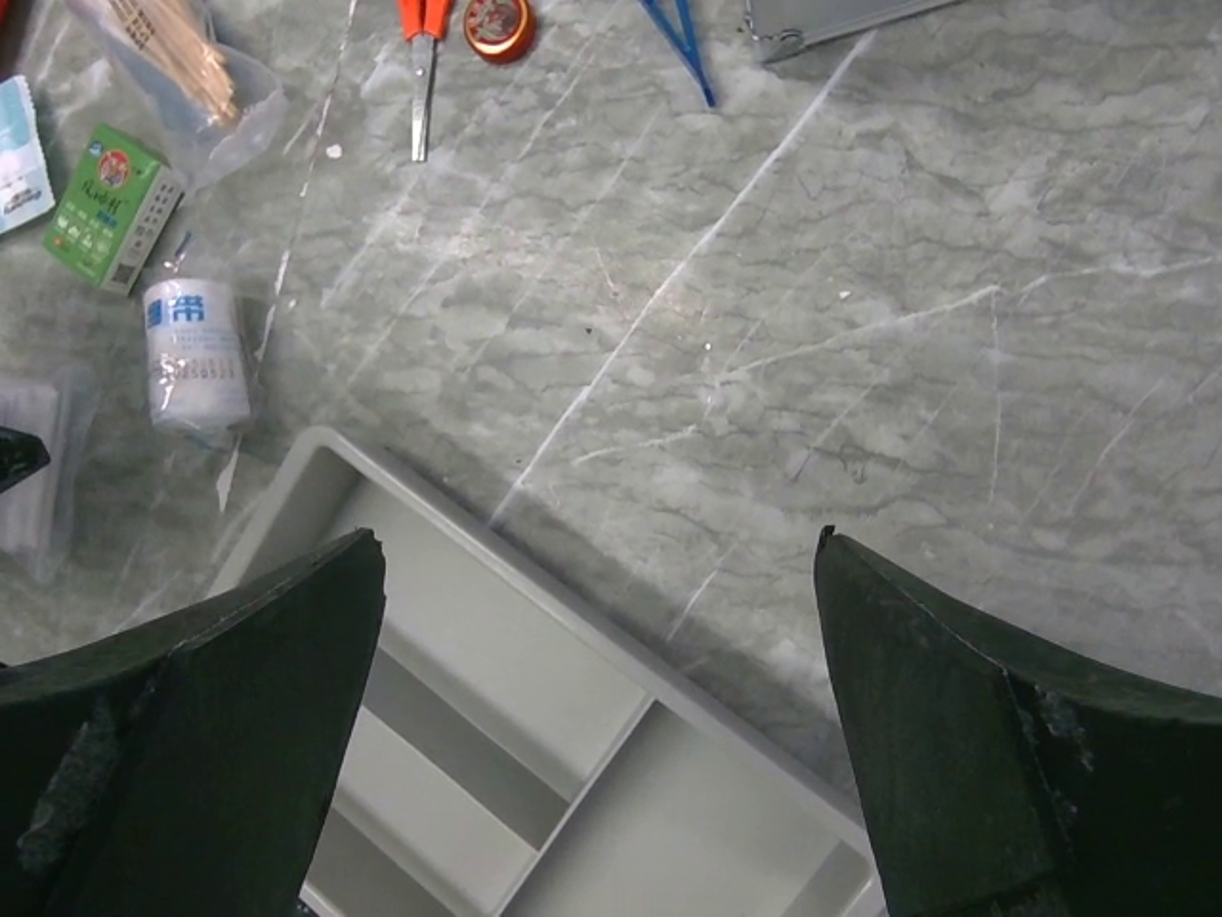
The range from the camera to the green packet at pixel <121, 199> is 29.5 cm.
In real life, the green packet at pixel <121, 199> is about 5.6 cm long.
